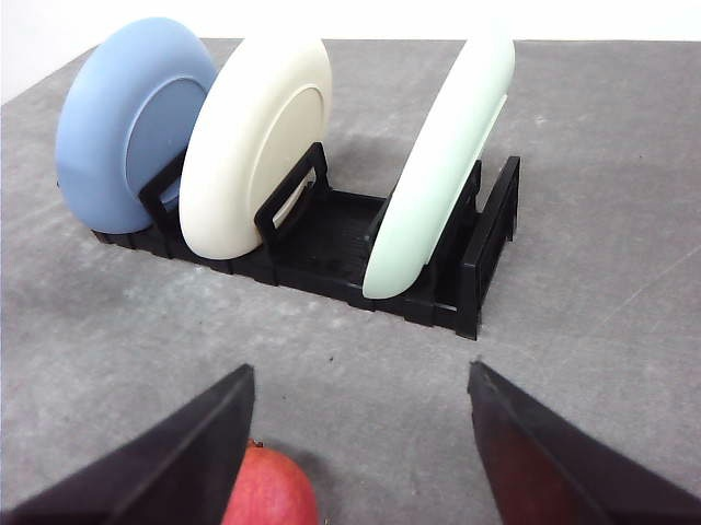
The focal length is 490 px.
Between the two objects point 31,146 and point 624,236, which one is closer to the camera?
point 624,236

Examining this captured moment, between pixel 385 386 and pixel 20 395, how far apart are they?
290 millimetres

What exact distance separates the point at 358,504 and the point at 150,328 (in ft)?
0.760

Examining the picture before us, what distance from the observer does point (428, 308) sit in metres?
0.361

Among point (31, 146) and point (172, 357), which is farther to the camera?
point (31, 146)

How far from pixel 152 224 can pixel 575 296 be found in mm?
373

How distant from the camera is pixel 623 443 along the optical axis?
292 millimetres

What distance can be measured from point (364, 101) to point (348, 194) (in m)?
0.200

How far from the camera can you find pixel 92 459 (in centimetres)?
34.3

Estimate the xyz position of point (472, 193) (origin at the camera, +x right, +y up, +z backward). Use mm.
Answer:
(89, 54, -390)

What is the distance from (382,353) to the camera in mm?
363

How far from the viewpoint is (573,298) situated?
36.8 centimetres

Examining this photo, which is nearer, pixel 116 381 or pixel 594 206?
pixel 116 381

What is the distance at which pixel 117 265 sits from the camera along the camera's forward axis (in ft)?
1.588

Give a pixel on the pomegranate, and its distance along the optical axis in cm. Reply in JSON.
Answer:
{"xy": [268, 490], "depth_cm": 24.4}

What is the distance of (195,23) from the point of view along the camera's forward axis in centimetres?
85.3

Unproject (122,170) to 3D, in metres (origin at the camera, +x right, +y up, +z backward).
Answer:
(-0.190, 0.073, -0.397)

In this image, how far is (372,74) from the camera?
665 millimetres

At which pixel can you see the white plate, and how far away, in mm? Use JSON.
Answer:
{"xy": [257, 148], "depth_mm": 335}
